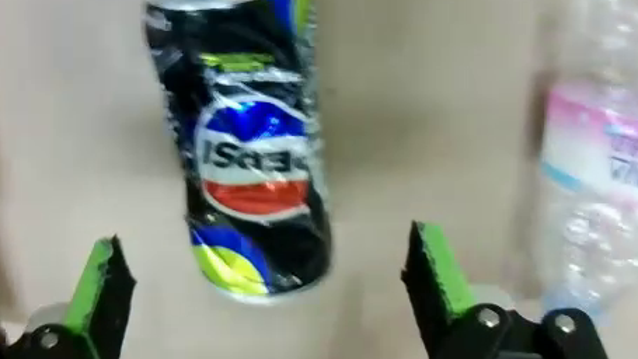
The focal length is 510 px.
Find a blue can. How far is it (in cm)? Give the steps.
Location: (246, 136)
Edges: (175, 144), (317, 125)
Size in pixels = sqrt((317 - 175)^2 + (144 - 125)^2) = 143 px
Actual size: about 4.6 cm
Depth = focal length * actual size / size in pixels = 510 * 4.6 / 143 = 16.4 cm
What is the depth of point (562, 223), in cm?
18.0
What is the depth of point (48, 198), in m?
0.216
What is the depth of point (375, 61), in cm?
18.7
